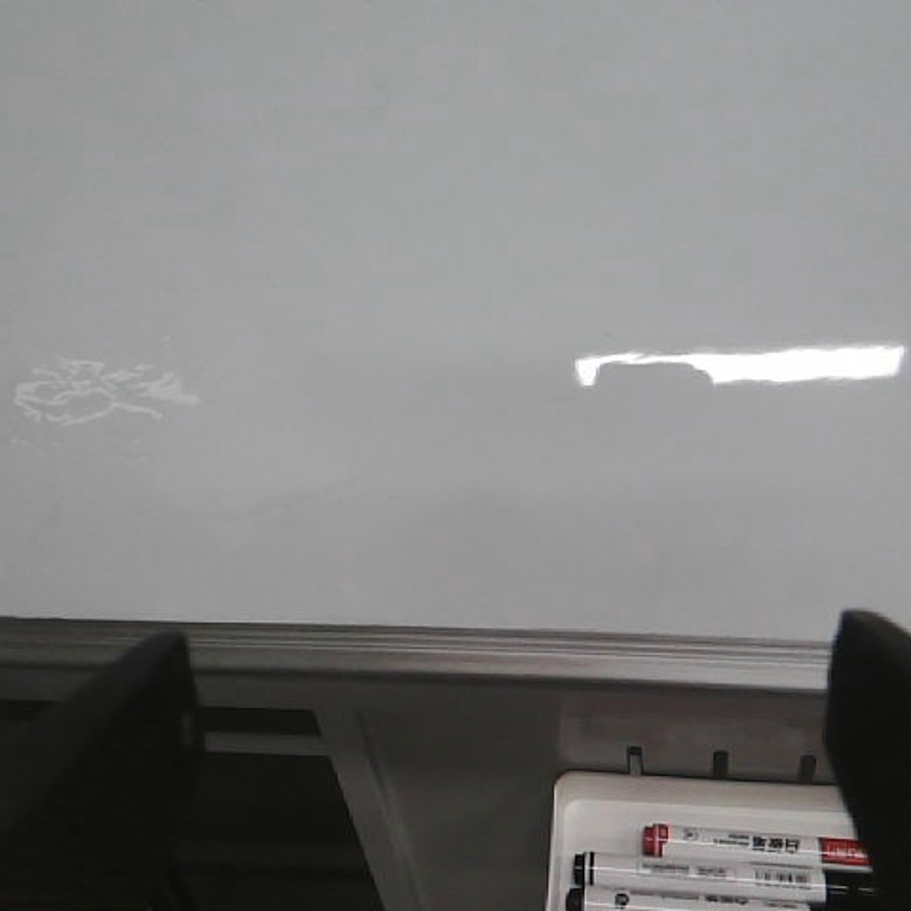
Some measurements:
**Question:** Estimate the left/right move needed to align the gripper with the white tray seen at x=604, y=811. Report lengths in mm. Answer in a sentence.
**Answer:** The lateral move that lines the hand up with the white tray seen at x=604, y=811 is 45 mm right.

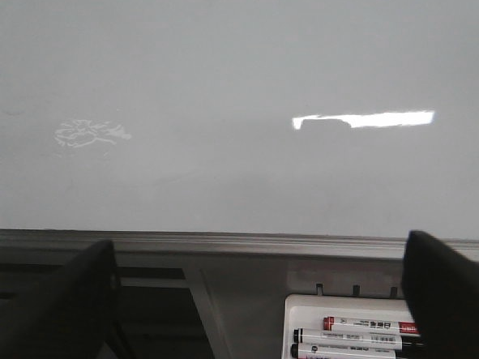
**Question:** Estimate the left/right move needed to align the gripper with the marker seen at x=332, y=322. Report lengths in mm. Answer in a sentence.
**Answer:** The lateral move that lines the hand up with the marker seen at x=332, y=322 is 80 mm right.

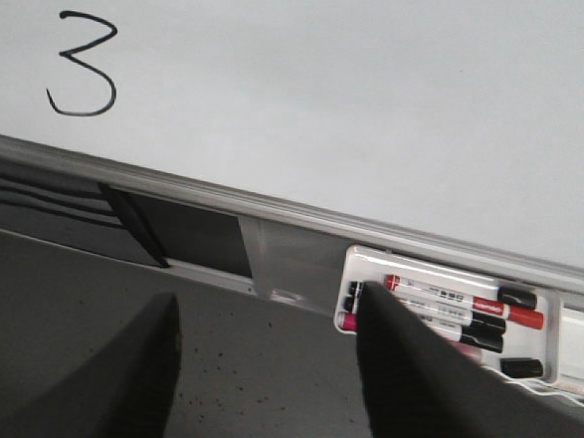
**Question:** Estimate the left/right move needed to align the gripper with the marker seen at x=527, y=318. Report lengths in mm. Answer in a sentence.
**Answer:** The lateral move that lines the hand up with the marker seen at x=527, y=318 is 244 mm right.

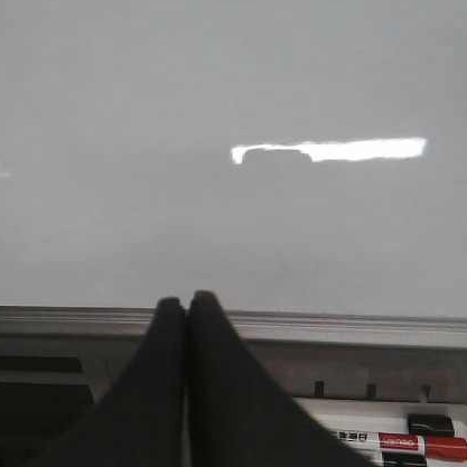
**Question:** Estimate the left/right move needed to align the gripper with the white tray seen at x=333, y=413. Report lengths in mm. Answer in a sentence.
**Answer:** The lateral move that lines the hand up with the white tray seen at x=333, y=413 is 119 mm right.

